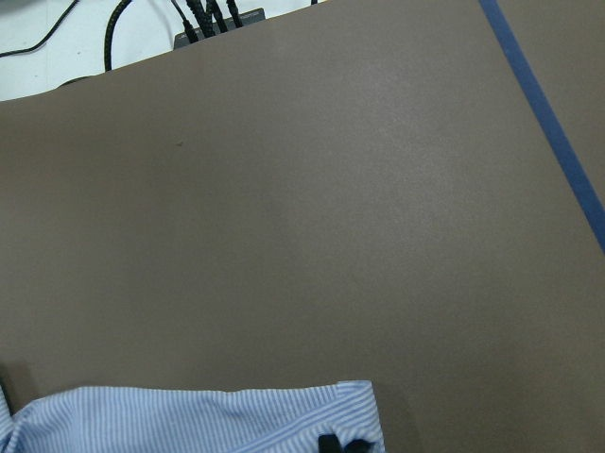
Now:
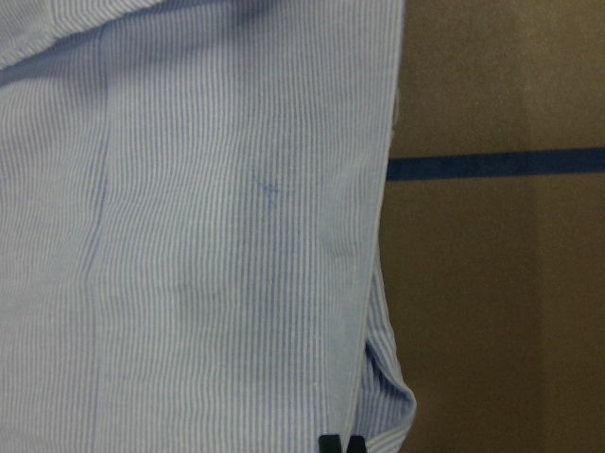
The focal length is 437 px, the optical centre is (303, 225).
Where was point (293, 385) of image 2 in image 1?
out of view
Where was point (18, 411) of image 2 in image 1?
out of view
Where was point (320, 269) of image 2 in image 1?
out of view
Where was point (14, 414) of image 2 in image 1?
out of view
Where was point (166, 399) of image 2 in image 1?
out of view
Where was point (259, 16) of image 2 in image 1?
out of view
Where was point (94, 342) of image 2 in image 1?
out of view
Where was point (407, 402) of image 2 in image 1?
out of view
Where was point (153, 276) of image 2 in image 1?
out of view
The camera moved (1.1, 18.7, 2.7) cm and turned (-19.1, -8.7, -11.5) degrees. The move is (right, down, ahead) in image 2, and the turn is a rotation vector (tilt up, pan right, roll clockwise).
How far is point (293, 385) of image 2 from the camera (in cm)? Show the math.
Same point in image 1: out of view, so can't triangulate
Depth by eye ≈ 18.4 cm
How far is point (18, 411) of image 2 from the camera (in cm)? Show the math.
Same point in image 1: out of view, so can't triangulate
Depth by eye ≈ 21.3 cm
